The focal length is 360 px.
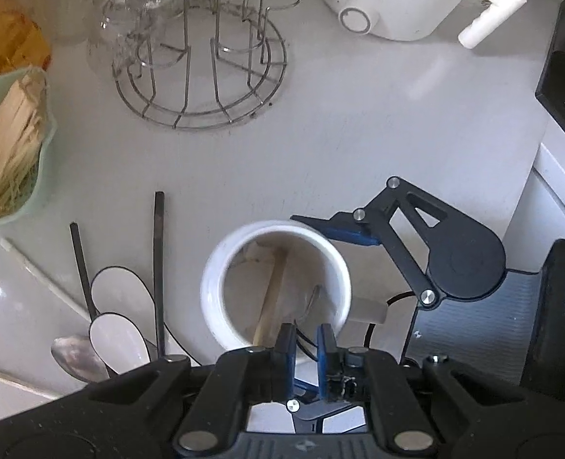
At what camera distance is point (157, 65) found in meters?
0.318

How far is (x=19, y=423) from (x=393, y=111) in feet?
1.259

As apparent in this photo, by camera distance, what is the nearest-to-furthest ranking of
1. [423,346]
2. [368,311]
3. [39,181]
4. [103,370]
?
1. [423,346]
2. [39,181]
3. [103,370]
4. [368,311]

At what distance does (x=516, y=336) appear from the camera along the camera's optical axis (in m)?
0.137

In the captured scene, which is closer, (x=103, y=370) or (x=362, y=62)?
(x=103, y=370)

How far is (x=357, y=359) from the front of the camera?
0.341 ft

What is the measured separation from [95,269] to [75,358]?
0.254 feet

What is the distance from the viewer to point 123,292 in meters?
0.268

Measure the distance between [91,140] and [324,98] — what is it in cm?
22.5

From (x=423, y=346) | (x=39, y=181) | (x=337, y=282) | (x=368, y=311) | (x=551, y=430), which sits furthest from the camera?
(x=368, y=311)

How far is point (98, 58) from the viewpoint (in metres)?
0.312

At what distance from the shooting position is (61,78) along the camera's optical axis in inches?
11.85

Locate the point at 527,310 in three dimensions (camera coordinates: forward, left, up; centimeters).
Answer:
(13.8, -11.2, -3.6)

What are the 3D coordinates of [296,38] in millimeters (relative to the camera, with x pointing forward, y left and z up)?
(353, -12, 203)

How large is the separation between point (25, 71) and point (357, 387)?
1.092ft

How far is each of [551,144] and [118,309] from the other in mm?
554

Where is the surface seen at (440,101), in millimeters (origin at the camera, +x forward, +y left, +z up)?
(373, -177, 148)

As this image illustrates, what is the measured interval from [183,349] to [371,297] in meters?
0.167

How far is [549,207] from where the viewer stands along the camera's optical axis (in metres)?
0.435

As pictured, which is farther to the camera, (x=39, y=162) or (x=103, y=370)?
(x=103, y=370)

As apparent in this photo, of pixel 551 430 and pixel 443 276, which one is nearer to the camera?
pixel 551 430

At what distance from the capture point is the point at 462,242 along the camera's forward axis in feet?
0.572

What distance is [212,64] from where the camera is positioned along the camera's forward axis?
0.328m
